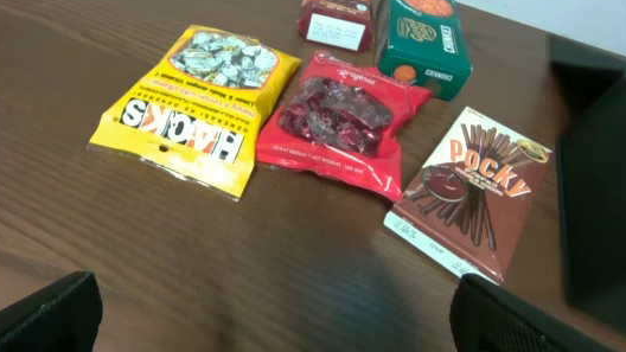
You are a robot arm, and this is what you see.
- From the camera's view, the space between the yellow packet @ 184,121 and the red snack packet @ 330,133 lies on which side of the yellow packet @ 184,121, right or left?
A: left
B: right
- B
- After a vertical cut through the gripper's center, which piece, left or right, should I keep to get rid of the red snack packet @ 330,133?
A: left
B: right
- A
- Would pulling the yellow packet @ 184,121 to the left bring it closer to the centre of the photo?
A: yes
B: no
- B
